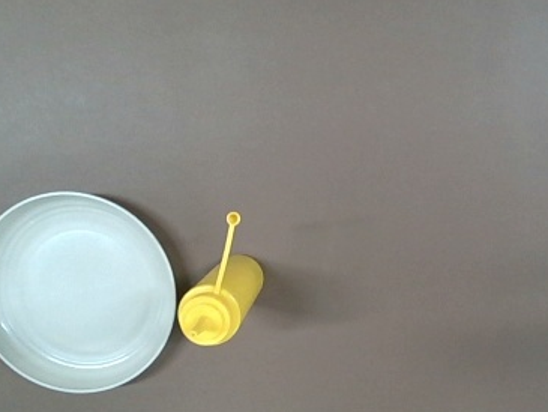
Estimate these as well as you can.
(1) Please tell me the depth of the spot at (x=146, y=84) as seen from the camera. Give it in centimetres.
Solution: About 56.9 centimetres from the camera.
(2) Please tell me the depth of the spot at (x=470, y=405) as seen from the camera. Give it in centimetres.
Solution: About 56.4 centimetres from the camera.
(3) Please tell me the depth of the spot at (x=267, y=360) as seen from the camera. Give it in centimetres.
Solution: About 58.2 centimetres from the camera.
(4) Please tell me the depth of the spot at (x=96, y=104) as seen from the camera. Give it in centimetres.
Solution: About 57.7 centimetres from the camera.
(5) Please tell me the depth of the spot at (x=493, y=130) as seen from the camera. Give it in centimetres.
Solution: About 53.7 centimetres from the camera.
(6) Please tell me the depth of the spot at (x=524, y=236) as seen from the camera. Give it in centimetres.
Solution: About 54.3 centimetres from the camera.
